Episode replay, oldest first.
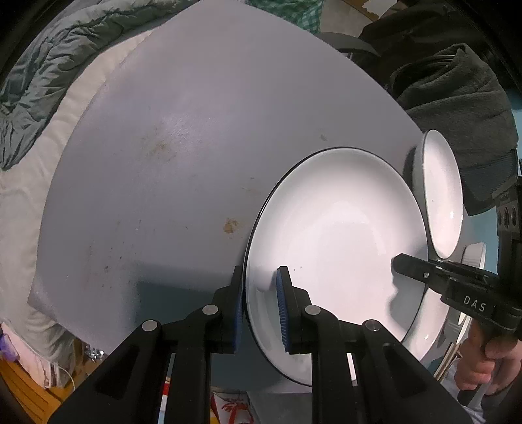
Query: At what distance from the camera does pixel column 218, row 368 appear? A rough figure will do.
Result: Around 0.13 m
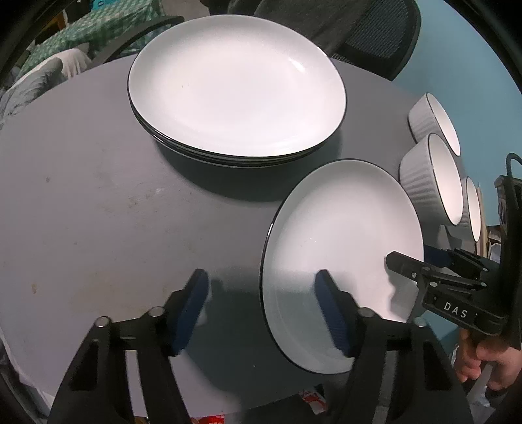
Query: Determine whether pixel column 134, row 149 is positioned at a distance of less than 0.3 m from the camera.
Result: Yes
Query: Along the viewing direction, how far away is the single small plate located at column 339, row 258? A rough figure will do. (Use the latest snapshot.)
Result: Around 0.15 m
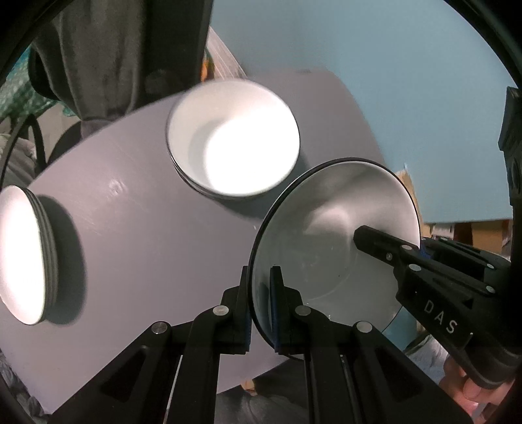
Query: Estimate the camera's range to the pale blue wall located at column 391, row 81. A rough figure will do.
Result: Around 0.22 m
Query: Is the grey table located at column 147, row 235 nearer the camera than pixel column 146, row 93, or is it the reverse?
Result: The grey table located at column 147, row 235
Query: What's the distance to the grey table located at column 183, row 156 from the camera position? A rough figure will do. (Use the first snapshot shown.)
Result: Around 0.12 m
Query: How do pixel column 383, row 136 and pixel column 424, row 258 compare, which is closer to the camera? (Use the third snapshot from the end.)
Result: Pixel column 424, row 258
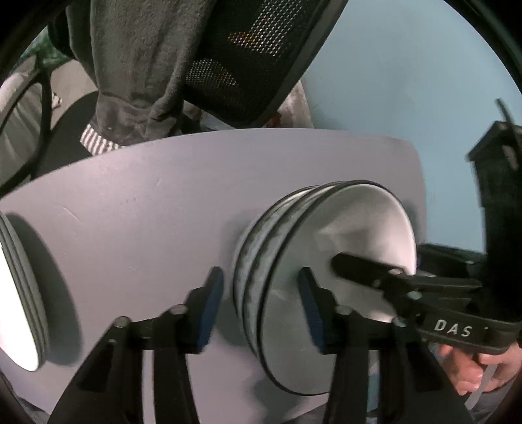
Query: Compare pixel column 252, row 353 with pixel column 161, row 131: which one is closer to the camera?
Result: Pixel column 252, row 353
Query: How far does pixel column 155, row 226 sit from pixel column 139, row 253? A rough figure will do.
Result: Around 0.02 m
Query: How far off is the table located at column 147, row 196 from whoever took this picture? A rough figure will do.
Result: Around 0.13 m
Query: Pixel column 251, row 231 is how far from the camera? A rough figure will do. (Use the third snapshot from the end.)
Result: Around 0.14 m
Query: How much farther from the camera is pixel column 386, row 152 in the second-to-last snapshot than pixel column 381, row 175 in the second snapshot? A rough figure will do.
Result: 0.17 m
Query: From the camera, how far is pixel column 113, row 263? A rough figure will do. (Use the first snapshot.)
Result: Around 0.11 m
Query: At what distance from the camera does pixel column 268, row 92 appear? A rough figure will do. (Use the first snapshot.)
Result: Around 0.14 m
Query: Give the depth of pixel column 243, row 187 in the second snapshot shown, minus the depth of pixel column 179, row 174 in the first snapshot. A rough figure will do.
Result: 0.02 m
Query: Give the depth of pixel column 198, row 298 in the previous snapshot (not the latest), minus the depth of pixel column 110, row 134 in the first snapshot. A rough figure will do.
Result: 0.10 m
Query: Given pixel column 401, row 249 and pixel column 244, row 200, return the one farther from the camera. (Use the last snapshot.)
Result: Pixel column 244, row 200
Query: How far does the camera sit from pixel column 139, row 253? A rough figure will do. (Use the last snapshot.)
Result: Around 0.13 m
